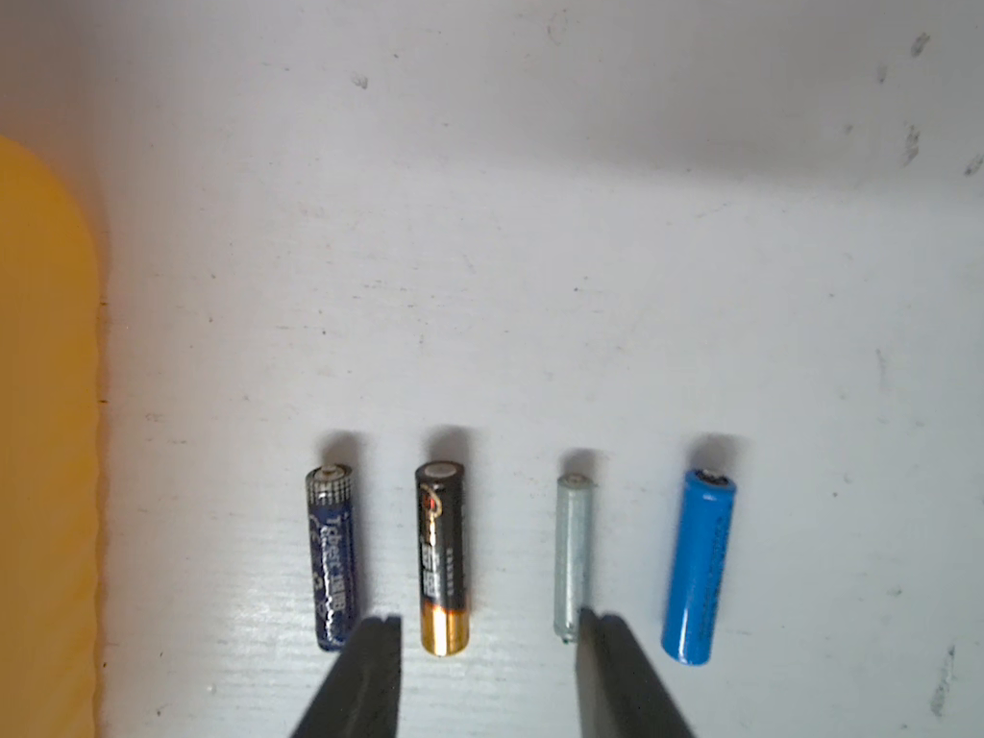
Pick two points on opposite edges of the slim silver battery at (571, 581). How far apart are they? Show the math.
Real size ≈ 4.5 cm
Edge pixels: (569, 642), (575, 474)
Apparent size = √((575 - 569)² + (642 - 474)²) = 168 px
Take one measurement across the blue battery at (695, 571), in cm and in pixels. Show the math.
Real size ≈ 5.2 cm
Edge pixels: (682, 662), (711, 472)
Apparent size = √((711 - 682)² + (662 - 472)²) = 192 px
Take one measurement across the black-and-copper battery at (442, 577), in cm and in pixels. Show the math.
Real size ≈ 5.2 cm
Edge pixels: (439, 460), (445, 655)
Apparent size = √((445 - 439)² + (655 - 460)²) = 195 px
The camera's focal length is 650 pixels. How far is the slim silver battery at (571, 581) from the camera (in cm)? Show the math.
Depth = focal length · real size / apparent size = 650 · 4.5 / 168 = 17.4 cm
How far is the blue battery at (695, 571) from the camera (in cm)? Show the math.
Depth = focal length · real size / apparent size = 650 · 5.2 / 192 = 17.6 cm
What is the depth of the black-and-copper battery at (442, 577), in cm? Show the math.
Depth = focal length · real size / apparent size = 650 · 5.2 / 195 = 17.3 cm
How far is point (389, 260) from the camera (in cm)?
18.5
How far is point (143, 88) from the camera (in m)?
0.183
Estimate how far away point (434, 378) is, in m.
0.188
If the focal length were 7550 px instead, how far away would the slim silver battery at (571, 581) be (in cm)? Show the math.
Depth = focal length · real size / apparent size = 7550 · 4.5 / 168 = 202.2 cm
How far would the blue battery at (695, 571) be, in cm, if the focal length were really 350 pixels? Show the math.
Depth = focal length · real size / apparent size = 350 · 5.2 / 192 = 9.5 cm
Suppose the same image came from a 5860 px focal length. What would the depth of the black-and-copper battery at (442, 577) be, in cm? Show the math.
Depth = focal length · real size / apparent size = 5860 · 5.2 / 195 = 156.3 cm
